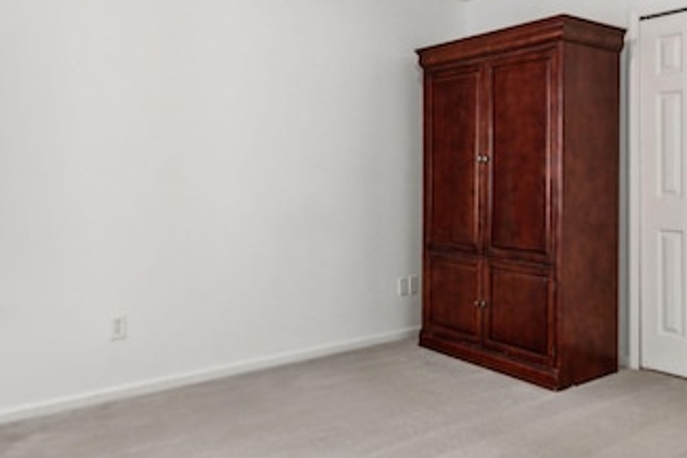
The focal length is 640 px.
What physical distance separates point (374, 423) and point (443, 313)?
141 cm

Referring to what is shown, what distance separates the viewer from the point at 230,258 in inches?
152

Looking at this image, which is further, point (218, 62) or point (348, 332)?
point (348, 332)

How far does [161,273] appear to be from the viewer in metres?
3.59

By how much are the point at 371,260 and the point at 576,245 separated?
1.42 meters

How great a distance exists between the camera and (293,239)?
13.5 ft

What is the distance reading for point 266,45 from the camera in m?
3.88

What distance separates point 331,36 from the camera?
13.7 feet

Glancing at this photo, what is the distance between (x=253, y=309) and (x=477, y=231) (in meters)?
1.48

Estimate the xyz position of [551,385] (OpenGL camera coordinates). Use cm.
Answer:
(114, -84, -358)

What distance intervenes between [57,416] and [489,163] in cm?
276

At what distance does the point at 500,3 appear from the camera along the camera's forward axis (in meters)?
4.61

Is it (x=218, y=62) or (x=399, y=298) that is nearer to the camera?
(x=218, y=62)

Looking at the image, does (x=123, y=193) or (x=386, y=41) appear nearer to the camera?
(x=123, y=193)

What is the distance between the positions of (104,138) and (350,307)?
197 centimetres

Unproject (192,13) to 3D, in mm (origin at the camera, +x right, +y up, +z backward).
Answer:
(-856, 1226, -3581)

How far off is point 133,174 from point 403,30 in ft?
7.28

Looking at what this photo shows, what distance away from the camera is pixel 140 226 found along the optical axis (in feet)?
11.5

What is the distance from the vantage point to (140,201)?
137 inches

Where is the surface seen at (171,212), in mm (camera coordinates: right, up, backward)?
(-959, 103, -3599)

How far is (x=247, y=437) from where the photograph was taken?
9.73ft
